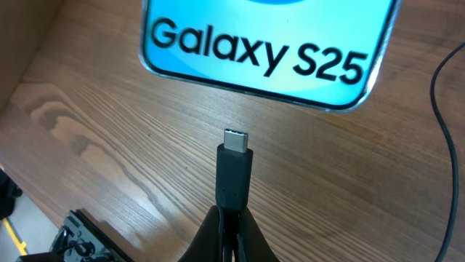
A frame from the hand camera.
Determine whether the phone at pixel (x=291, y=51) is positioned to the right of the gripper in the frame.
Yes.
